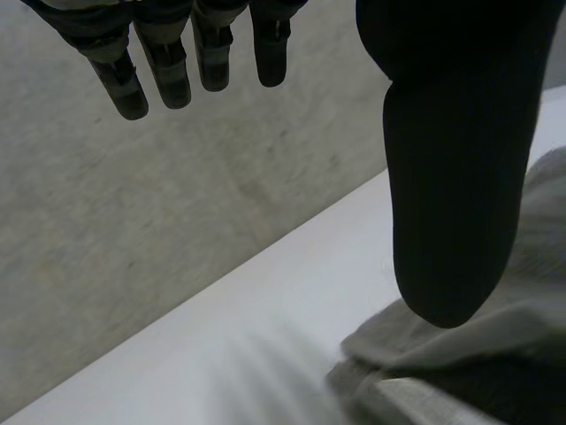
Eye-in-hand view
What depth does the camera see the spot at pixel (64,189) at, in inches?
20.0 in
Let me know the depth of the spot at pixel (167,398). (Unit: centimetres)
36.0 cm
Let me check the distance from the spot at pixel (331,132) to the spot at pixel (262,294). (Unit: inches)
14.3 in
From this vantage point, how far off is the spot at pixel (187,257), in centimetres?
58.4 cm
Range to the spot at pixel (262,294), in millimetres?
482 mm
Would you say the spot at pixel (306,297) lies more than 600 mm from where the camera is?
Nope
